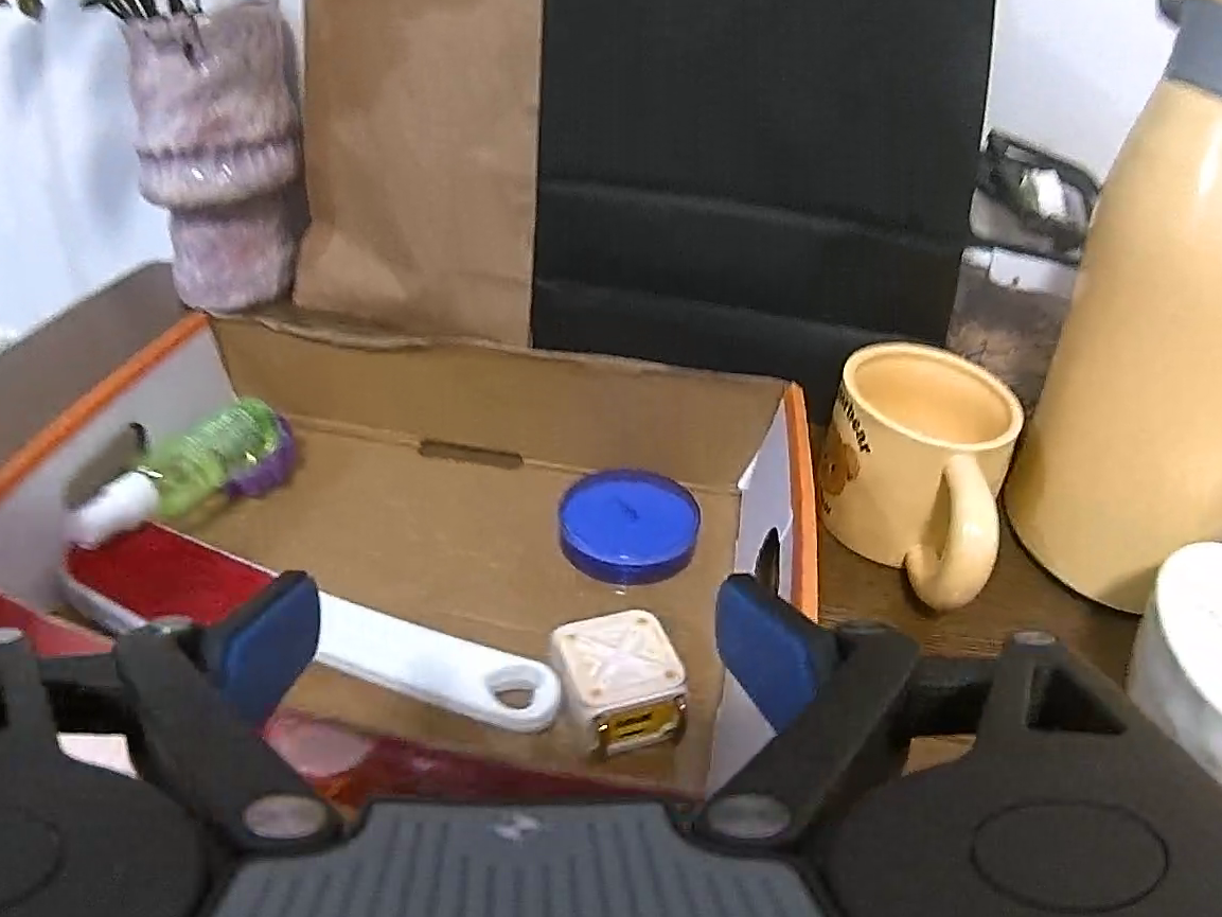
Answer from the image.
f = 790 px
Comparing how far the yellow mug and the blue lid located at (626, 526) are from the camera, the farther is the blue lid.
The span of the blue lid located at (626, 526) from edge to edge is 6.4cm.
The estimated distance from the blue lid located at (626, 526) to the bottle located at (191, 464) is 20.6cm.
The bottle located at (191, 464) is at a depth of 34.9cm.
